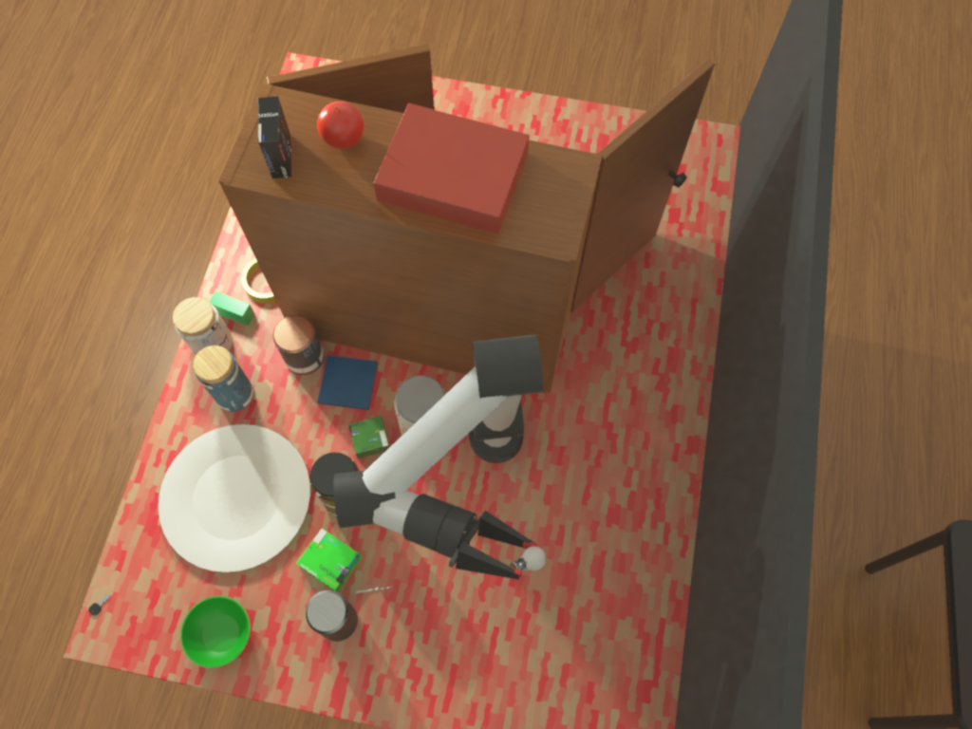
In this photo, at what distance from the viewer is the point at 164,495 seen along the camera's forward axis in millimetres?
1527

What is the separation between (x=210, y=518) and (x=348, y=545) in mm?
247

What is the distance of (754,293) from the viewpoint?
1409mm

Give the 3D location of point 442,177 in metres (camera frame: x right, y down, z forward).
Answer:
(-0.058, -0.250, 1.167)

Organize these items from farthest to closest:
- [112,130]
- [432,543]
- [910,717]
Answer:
[112,130] > [910,717] > [432,543]

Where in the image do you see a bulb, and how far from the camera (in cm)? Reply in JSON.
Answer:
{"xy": [530, 559], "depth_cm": 113.2}

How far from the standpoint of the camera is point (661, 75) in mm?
2935

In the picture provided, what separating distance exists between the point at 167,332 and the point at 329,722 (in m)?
1.190

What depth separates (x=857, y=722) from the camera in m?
2.153

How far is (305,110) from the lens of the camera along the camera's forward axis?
49.71 inches

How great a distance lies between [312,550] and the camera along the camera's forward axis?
1.478 m

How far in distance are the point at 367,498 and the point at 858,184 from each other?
87.18 inches

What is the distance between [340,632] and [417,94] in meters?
0.855

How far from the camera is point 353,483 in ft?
3.856

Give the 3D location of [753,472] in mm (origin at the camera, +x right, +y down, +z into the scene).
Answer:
(367, 148, 1202)

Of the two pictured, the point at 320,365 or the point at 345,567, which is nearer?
the point at 345,567

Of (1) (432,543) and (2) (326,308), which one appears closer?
(1) (432,543)

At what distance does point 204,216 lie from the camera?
2.715m
